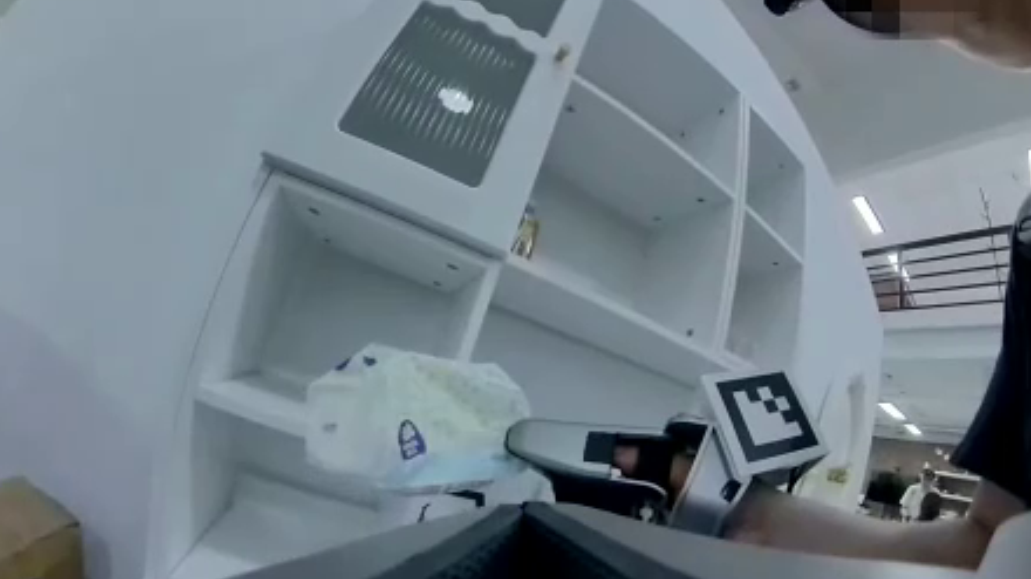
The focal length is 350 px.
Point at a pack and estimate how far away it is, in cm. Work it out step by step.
Pixel: (411, 416)
Opposite edges: (402, 489), (425, 355)
Size in the image = sqrt((425 - 402)^2 + (489 - 355)^2) = 136 px
Real size ≈ 8.5 cm
Depth = focal length * real size / size in the image = 350 * 8.5 / 136 = 21.9 cm
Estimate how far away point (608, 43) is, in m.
0.648
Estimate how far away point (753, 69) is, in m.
1.098
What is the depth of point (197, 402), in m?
0.297
